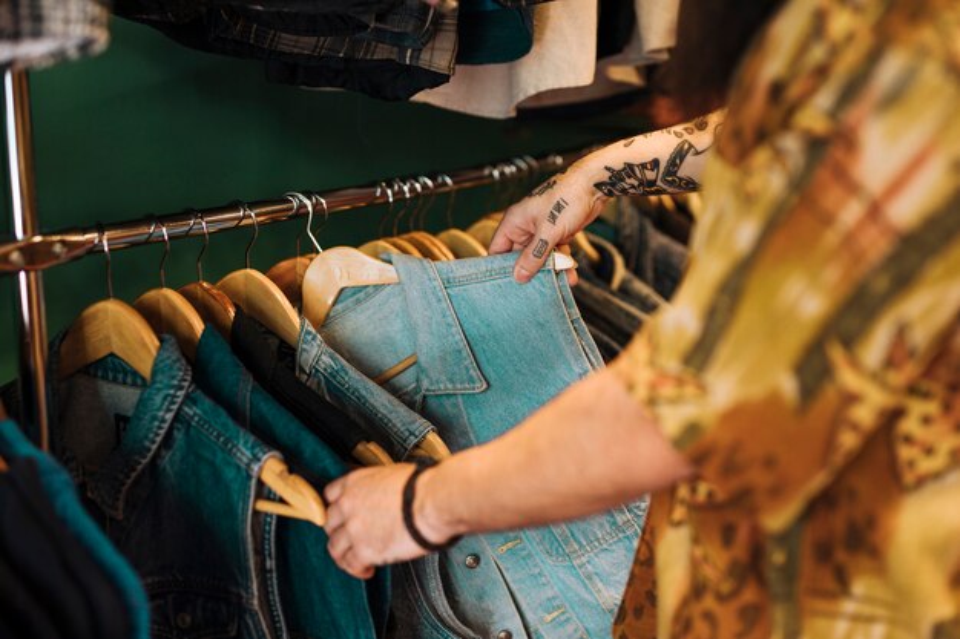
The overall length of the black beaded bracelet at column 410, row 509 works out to 0.06 m.
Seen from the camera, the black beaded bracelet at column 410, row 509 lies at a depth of 1.08 m.
